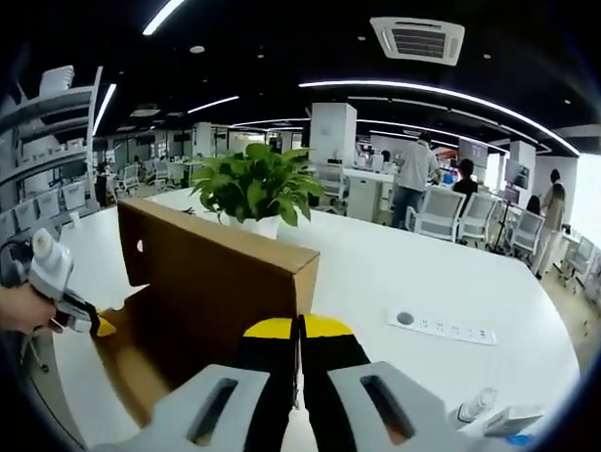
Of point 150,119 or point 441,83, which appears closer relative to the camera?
point 441,83

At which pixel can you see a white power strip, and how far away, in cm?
[444, 328], 32.8 cm

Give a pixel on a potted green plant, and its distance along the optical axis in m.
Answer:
(257, 189), 0.450 m

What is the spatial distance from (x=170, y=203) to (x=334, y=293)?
1.155 meters

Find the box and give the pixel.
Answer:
(209,276)

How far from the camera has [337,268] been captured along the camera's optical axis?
0.568 metres

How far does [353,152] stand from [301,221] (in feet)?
17.330

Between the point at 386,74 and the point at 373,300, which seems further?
the point at 386,74

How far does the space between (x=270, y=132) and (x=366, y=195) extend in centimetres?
384.6

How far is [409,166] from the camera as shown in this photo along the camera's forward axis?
2213 mm

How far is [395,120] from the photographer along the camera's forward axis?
517.9 centimetres

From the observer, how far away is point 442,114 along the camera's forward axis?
411.9cm

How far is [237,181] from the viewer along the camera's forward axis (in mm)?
495

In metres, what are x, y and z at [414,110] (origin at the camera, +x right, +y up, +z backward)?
(3.230, 3.252, -4.473)

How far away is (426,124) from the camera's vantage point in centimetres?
482.9

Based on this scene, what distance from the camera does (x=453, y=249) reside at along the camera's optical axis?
687 mm

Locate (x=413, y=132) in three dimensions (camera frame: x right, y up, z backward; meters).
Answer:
(3.478, 2.849, -5.149)

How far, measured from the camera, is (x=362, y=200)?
308.8cm

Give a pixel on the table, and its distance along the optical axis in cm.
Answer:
[394, 276], 53.1 cm

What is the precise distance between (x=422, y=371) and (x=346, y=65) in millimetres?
3928
